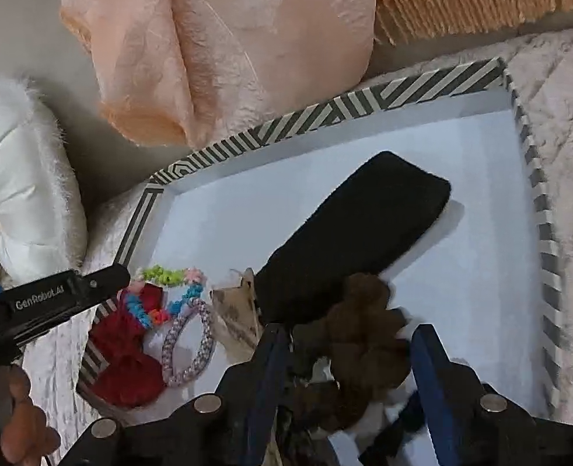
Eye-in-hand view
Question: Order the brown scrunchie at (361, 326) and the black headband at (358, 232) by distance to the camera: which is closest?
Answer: The brown scrunchie

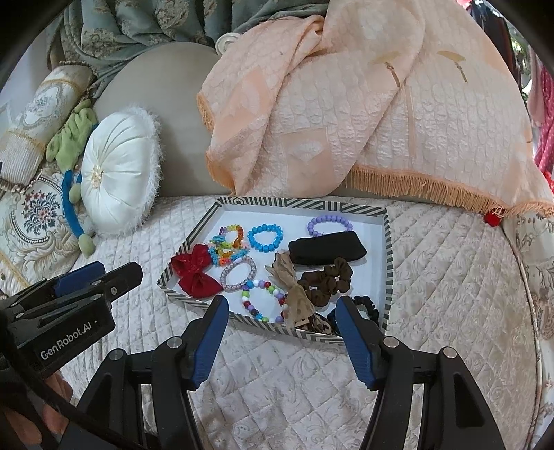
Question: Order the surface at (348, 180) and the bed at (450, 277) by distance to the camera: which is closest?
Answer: The bed at (450, 277)

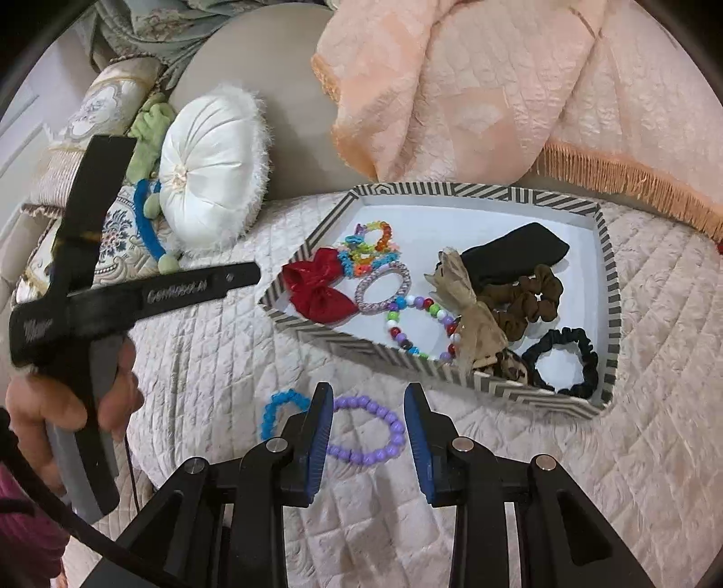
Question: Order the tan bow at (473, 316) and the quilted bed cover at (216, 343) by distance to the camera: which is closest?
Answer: The tan bow

